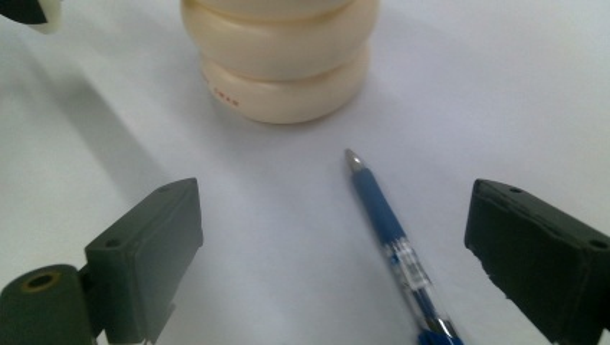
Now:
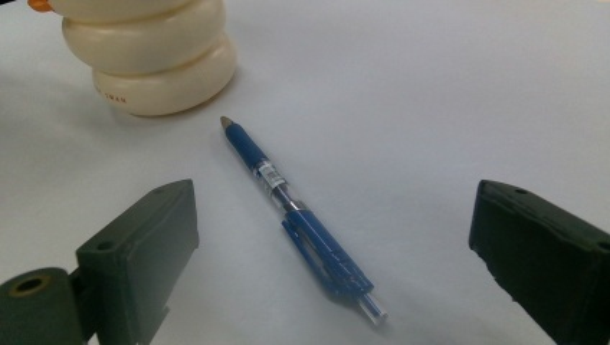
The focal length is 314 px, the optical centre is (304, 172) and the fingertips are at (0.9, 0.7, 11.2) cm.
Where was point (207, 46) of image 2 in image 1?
[348, 59]
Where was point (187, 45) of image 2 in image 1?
[330, 58]
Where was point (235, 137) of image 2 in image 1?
[362, 183]
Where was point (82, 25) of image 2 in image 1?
[207, 10]
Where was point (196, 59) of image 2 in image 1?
[332, 70]
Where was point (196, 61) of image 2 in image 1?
[332, 72]
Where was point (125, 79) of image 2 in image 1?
[243, 80]
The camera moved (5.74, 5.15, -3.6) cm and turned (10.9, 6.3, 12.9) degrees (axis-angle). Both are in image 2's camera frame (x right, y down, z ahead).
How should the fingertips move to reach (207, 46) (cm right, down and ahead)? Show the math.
Same point in image 1: (348, 59)
Lens distortion: small
Without the rotation = (348, 59) rotated by (-10.9, -6.3, -12.9) degrees = (294, 120)
Disparity in x = 294 - 207 = 87 px
Pixels from centre = 294 - 304 = -10 px
Depth = (focal length * move right - pixels from centre * move ahead) / disparity = (314 * 5.74 - (-10) * (-3.6)) / 87 = (1802.36 - 36) / 87 = 1766.36 / 87 = 20.3 cm
Right of the camera = (x - centre x) * depth / focal length = (207 - 304) * 20.3 / 314 = -6.3 cm
Down from the camera = (y - centre y) * depth / focal length = (46 - 172) * 20.3 / 314 = -8.1 cm
From the fingertips = (right, down, depth) - fingertips = (-6.3, -8.1, 20.3) - (0.9, 0.7, 11.2) = (-7.2, -8.8, 9.1) cm
Is that point where the fingertips would close? no
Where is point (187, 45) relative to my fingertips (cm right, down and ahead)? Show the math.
Same point in image 1: (330, 58)
Lens distortion: small
Without the rotation = (330, 58) rotated by (-10.9, -6.3, -12.9) degrees = (277, 123)
Disparity in x = 277 - 187 = 90 px
Pixels from centre = 277 - 304 = -27 px
Depth = (focal length * move right - pixels from centre * move ahead) / disparity = (314 * 5.74 - (-27) * (-3.6)) / 90 = (1802.36 - 97.2) / 90 = 1705.16 / 90 = 18.9 cm
Right of the camera = (x - centre x) * depth / focal length = (187 - 304) * 18.9 / 314 = -7.0 cm
Down from the camera = (y - centre y) * depth / focal length = (45 - 172) * 18.9 / 314 = -7.6 cm
From the fingertips = (right, down, depth) - fingertips = (-7.0, -7.6, 18.9) - (0.9, 0.7, 11.2) = (-7.9, -8.3, 7.7) cm
Is that point where the fingertips would close? no
